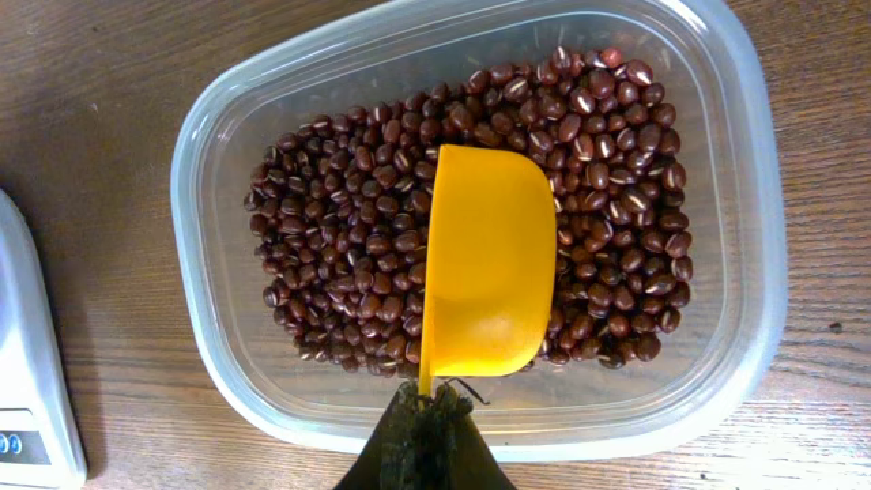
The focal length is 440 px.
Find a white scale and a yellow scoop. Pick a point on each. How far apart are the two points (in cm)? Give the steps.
White scale: pixel (41, 447), depth ≈ 26.5 cm
Yellow scoop: pixel (491, 256), depth ≈ 9.3 cm
Difference across the image ≈ 27.6 cm
Depth difference = 26.5 - 9.3 = 17.2 cm
Straight-line distance = √(difference across the image² + depth difference²) = √(27.6² + 17.2²) = 32.5 cm
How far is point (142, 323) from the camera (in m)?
0.254
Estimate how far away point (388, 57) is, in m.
0.123
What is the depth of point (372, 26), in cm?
11.3
